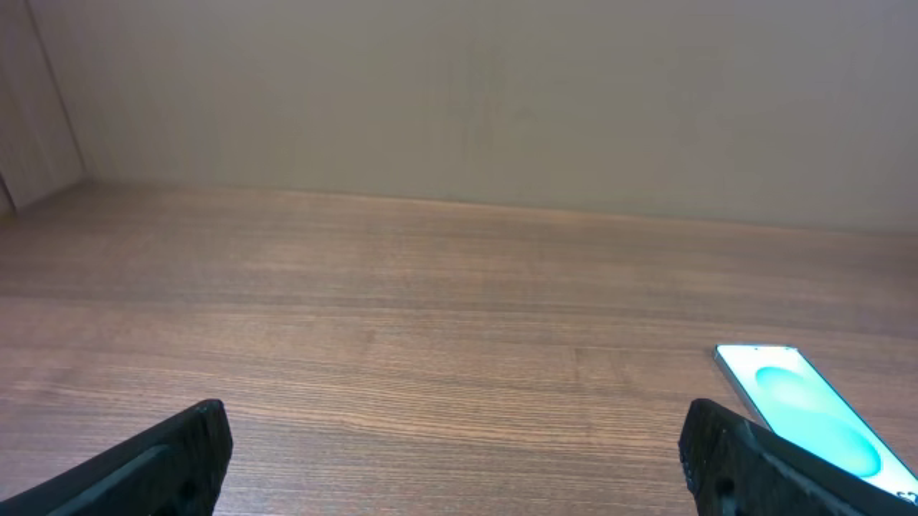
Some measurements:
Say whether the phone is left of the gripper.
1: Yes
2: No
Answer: 2
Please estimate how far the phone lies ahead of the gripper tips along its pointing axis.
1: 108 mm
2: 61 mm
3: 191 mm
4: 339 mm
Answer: 3
